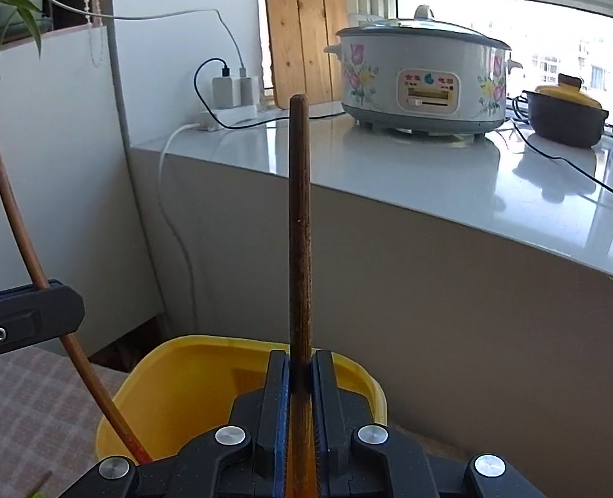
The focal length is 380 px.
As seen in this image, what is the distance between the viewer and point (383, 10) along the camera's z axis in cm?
87.6

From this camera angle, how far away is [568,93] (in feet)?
1.583

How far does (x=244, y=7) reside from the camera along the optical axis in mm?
583

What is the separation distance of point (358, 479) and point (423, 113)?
45.2 centimetres

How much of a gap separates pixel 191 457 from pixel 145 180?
52.0cm

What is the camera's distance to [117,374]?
14.36 inches

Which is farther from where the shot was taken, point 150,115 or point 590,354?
point 150,115

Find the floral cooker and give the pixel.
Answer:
(425, 75)

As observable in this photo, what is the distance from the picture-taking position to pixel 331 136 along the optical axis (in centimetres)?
48.6

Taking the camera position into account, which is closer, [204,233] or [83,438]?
[83,438]

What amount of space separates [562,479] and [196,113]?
0.702 m

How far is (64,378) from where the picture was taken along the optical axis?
1.142 feet

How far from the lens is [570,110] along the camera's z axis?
1.597 feet

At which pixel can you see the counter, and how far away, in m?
[367, 163], 0.376 m

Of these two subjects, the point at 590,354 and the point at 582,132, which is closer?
the point at 590,354

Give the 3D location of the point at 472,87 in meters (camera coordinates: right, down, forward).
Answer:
(0.211, -0.206, 0.416)

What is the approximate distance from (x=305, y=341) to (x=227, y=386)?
0.503 feet

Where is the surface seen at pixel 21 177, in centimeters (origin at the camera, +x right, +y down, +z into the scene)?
(-38.8, -10.2, 40.3)

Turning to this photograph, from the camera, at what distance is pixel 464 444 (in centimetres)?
30.6
